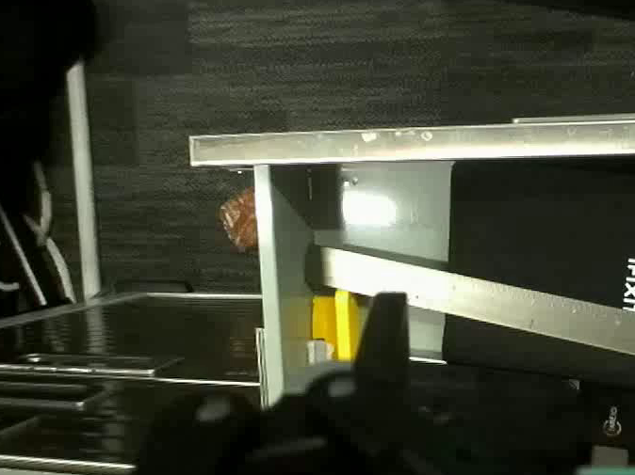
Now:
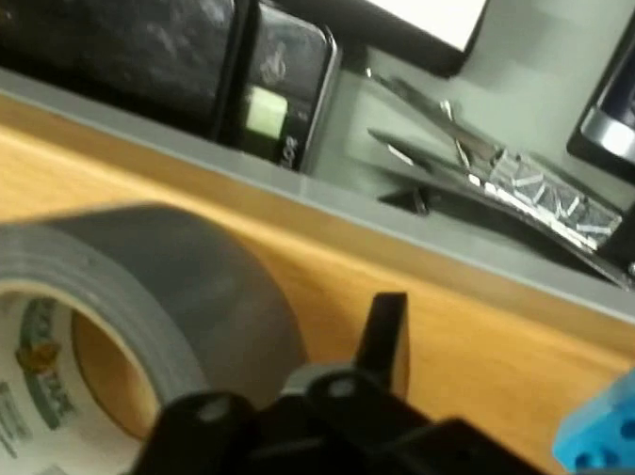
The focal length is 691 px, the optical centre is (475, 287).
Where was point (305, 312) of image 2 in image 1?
out of view
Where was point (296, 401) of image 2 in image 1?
on the gripper
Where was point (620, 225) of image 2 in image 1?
out of view
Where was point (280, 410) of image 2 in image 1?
on the gripper
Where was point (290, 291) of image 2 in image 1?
out of view
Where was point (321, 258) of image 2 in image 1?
out of view
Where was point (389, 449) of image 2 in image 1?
on the gripper
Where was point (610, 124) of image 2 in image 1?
out of view
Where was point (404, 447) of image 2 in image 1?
on the gripper
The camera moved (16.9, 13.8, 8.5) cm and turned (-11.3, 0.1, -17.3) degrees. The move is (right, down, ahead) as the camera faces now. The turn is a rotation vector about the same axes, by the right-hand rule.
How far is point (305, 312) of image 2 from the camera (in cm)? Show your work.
Match in image 1: out of view, so can't triangulate
Depth by eye ≈ 22.7 cm
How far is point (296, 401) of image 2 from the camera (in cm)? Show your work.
Match in image 1: it moves with the camera, so can't triangulate
Depth by eye ≈ 11.8 cm
